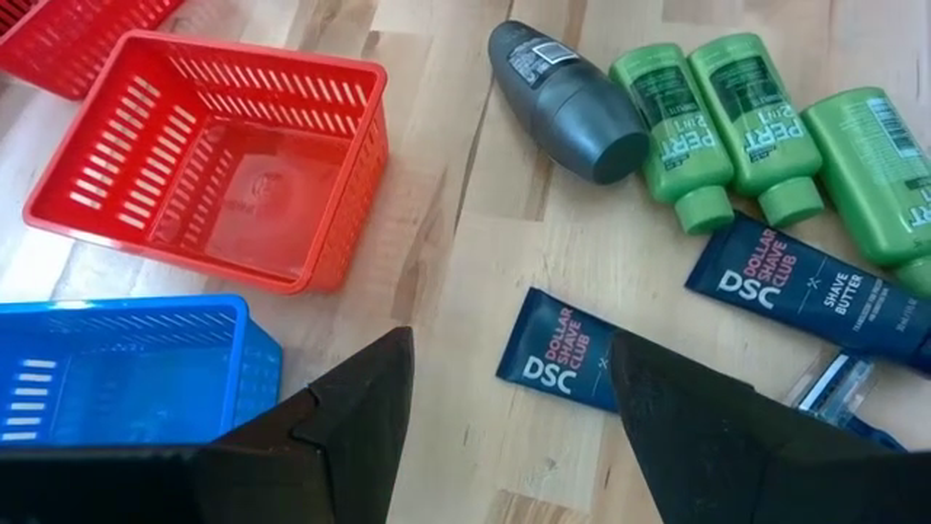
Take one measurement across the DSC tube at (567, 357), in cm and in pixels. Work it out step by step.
True size ≈ 4.0 cm
Endpoints: (555, 395), (583, 311)
Size in the image = sqrt((583 - 555)^2 + (395 - 311)^2) = 89 px
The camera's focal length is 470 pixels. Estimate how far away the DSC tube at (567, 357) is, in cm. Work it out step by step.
Distance = focal length * true size / size in the image = 470 * 4.0 / 89 = 21.1 cm
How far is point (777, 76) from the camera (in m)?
0.225
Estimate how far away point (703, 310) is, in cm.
21.7
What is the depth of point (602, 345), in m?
0.204
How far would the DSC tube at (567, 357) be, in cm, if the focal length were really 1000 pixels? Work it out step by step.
Distance = focal length * true size / size in the image = 1000 * 4.0 / 89 = 44.9 cm
